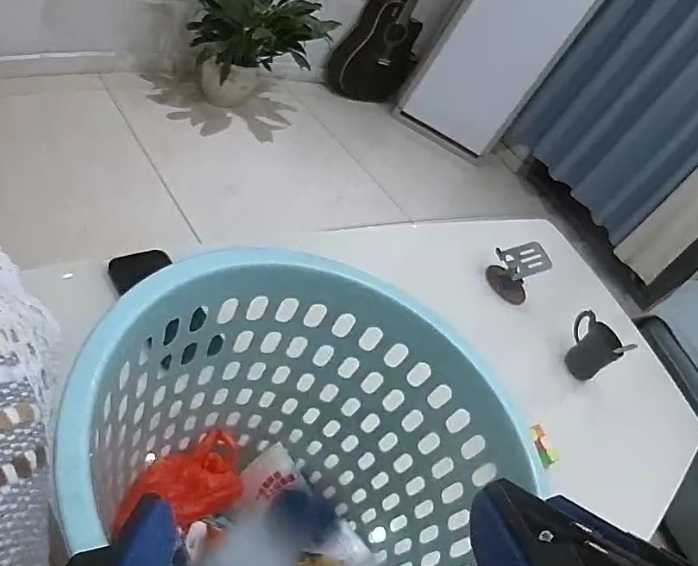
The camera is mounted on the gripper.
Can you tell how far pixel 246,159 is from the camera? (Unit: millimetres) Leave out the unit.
1607

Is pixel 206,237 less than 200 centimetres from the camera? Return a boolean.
true

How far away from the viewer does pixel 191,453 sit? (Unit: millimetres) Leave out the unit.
388

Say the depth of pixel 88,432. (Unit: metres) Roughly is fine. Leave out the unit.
0.19

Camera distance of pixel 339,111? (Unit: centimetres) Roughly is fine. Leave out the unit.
218

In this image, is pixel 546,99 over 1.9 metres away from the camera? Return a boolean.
true

